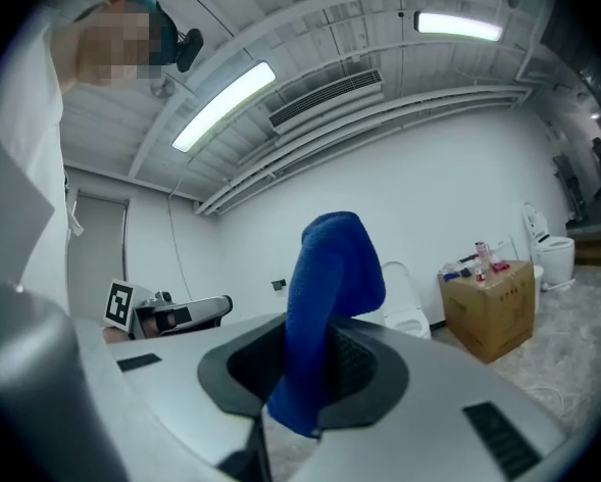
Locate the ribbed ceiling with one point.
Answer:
[312, 34]

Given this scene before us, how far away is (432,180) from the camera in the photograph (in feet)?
4.606

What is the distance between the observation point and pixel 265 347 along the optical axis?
73mm

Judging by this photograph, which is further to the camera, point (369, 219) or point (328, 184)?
point (328, 184)

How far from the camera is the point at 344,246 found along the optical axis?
0.101 metres

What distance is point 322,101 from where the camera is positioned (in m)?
1.238

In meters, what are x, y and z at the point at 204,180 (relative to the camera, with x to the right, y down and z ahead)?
(-1.579, -0.992, 2.207)

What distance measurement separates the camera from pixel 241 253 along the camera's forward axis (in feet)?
8.320

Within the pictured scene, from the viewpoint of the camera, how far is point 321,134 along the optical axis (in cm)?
153.3

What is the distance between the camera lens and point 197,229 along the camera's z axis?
240.2 centimetres

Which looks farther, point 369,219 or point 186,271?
point 186,271

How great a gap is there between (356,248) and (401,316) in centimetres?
159.9

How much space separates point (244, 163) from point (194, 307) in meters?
2.331

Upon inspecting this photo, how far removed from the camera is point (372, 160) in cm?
172.0

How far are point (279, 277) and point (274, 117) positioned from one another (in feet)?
6.593

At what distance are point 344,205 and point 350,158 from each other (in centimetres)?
66.4

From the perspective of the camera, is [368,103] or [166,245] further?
[166,245]

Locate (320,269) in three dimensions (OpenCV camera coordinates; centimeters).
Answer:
(1.3, 1.7, 9.4)
